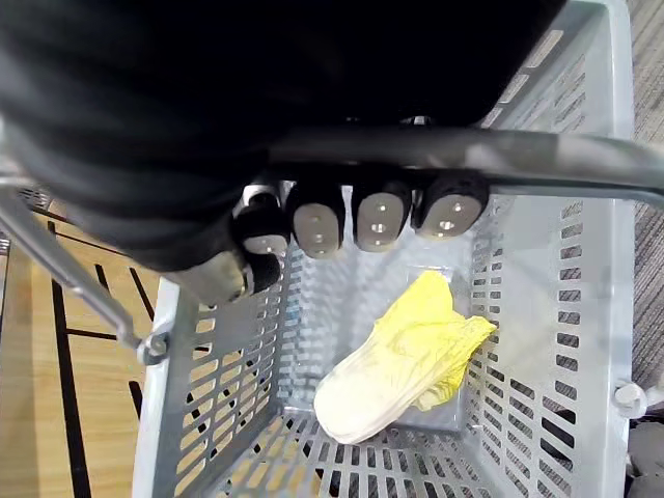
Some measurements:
At which pixel can you see a pale yellow cabbage, and how far away, in mm? -> column 399, row 363, 307 mm
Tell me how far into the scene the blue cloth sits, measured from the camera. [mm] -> Not found
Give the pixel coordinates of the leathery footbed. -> No leathery footbed in view
